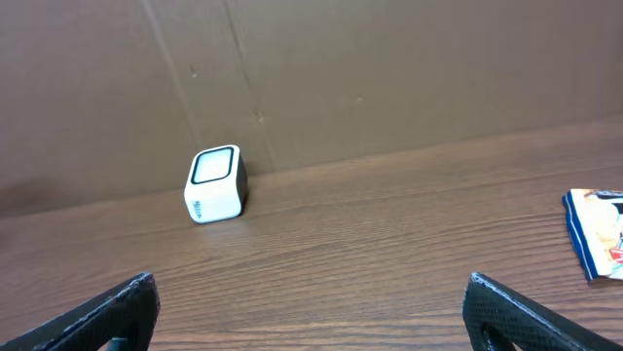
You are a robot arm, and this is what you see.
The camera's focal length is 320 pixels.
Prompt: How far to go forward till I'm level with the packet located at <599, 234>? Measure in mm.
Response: 175 millimetres from the fingertips.

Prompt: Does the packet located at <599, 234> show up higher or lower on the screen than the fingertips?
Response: The packet located at <599, 234> is higher in the frame.

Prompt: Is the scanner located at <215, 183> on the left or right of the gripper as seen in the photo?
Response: Left, as far as I can tell.

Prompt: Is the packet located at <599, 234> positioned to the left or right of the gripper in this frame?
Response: The answer is right.

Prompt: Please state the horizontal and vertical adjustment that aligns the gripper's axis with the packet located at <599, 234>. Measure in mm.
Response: You'd move 273 millimetres to the right and 103 millimetres down.

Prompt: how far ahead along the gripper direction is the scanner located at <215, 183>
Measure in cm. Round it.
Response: Something like 39 centimetres.

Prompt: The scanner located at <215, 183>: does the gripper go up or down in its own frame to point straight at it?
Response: The gripper should go down.

